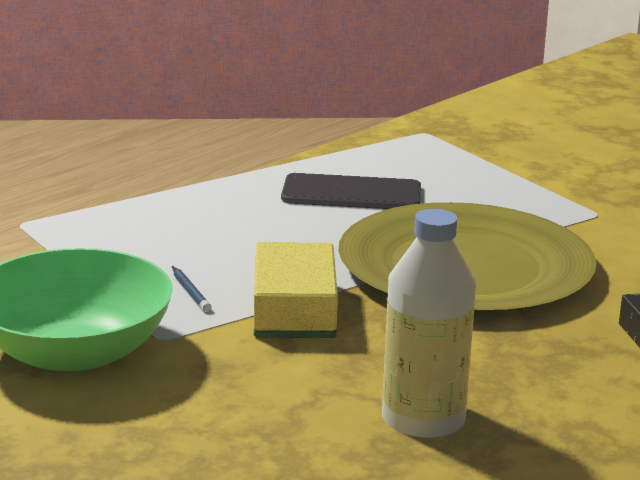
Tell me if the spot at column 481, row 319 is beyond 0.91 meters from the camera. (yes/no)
yes

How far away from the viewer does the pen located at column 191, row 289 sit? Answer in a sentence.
The depth is 1.28 meters.

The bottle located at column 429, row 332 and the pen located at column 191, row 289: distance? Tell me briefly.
roughly 0.30 meters

